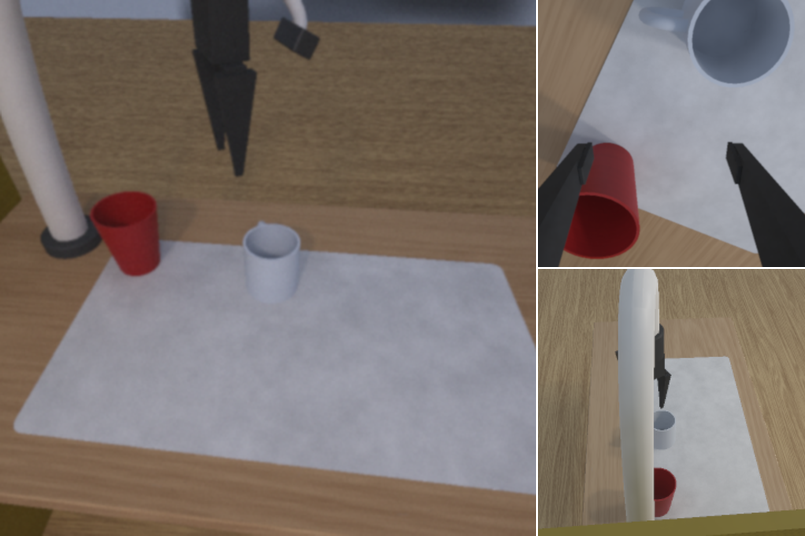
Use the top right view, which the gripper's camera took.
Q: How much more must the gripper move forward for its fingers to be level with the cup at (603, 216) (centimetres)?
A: 12.1 cm
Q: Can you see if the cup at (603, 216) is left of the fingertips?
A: Yes
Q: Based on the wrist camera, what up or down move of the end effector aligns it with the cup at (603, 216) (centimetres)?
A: Down 16.8 cm
